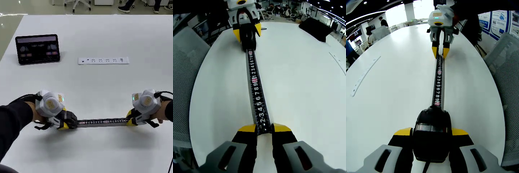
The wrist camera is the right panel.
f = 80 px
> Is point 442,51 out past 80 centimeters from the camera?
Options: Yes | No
No
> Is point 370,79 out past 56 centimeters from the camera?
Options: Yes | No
No
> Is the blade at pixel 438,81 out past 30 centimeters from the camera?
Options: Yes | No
No
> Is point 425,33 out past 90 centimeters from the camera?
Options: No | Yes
No
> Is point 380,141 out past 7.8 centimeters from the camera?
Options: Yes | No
Yes
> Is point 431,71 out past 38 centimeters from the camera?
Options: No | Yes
No
